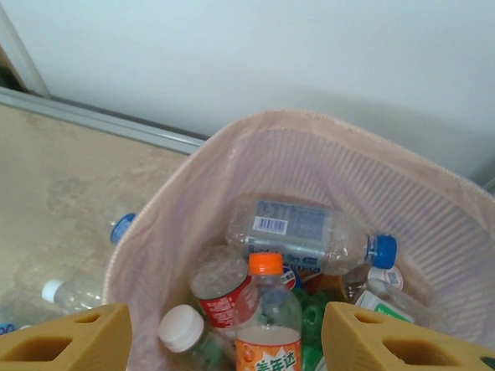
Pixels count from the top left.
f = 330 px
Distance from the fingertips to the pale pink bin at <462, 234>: 0.254 m.
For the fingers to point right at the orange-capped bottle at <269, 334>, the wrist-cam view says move down.
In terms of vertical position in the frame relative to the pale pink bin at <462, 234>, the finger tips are further down.
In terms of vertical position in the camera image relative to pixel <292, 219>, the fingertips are further down.
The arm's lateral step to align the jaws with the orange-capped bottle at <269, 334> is 0.034 m right.
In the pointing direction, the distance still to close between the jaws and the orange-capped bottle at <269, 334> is 0.124 m.
